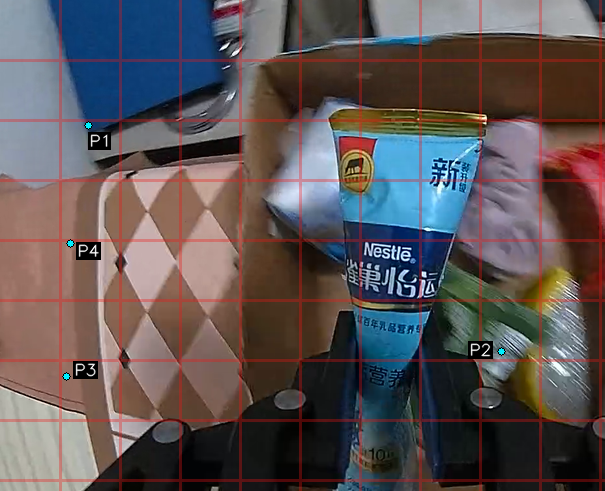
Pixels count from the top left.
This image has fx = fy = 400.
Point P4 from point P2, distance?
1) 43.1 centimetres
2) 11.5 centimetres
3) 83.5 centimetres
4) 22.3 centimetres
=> 1
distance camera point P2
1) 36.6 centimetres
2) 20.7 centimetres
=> 2
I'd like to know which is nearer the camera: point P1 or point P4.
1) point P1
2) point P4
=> 2
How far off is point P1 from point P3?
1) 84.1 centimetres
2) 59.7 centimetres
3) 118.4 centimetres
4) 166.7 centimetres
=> 2
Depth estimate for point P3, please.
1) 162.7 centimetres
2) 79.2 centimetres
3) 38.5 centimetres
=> 3
